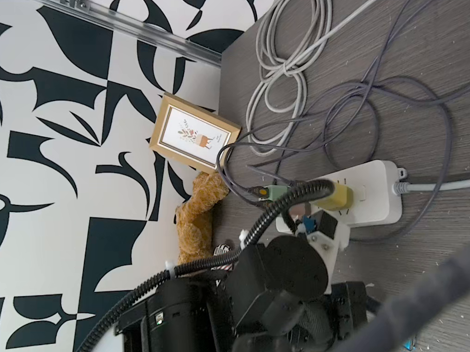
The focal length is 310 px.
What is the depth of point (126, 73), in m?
0.814
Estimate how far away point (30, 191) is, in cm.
67.6
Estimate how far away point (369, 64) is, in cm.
45.7
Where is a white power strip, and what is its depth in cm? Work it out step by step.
Pixel: (371, 178)
Edges: (359, 165), (377, 224)
Span in pixels = √((377 - 359)² + (224 - 165)²) = 62 px
Physical span ≈ 7.5 cm
Depth = focal length · physical span / span in pixels = 310 · 7.5 / 62 = 37.5 cm
